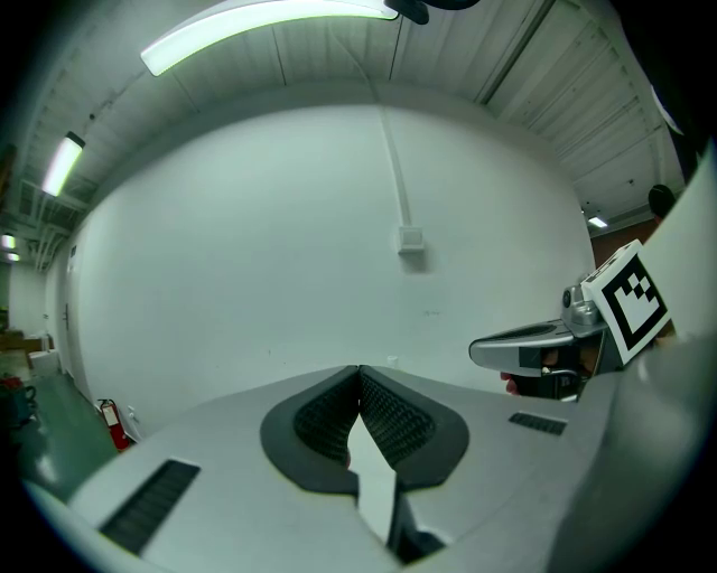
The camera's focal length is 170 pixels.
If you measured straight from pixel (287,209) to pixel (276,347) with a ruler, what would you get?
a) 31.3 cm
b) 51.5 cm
b

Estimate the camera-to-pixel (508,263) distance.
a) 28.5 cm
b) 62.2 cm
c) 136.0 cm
b

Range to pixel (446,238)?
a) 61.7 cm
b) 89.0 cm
a

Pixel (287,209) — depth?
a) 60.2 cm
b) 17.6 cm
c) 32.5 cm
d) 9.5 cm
a

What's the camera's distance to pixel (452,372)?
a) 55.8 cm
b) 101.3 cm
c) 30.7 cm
a

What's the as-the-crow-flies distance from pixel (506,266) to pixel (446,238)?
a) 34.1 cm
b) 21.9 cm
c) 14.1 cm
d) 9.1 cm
a

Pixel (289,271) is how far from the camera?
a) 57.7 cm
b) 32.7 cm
a

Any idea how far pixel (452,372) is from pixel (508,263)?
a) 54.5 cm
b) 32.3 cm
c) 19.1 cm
a

